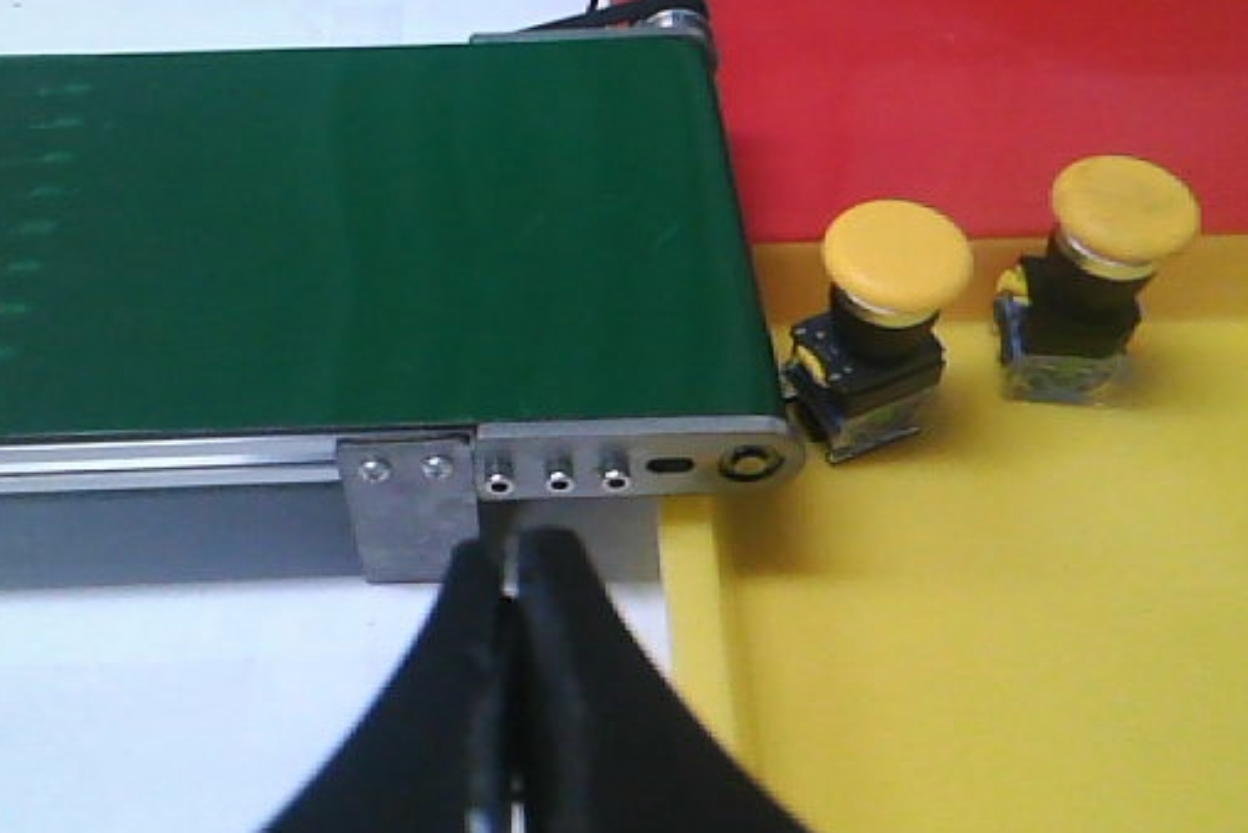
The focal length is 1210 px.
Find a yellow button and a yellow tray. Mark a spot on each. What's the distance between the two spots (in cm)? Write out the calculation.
Yellow button: pixel (895, 253), depth: about 31.7 cm
Yellow tray: pixel (1004, 646), depth: about 32.5 cm
Offset across the image: about 10.9 cm
Depth offset = 32.5 - 31.7 = 0.8 cm
Straight-line distance = sqrt(offset across the image^2 + depth offset^2) = sqrt(10.9^2 + 0.8^2) = 10.9 cm
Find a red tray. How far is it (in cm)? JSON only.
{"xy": [960, 6], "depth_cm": 51.0}
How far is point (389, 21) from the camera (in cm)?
51.5
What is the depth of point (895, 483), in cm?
36.0
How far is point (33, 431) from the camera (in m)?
0.294
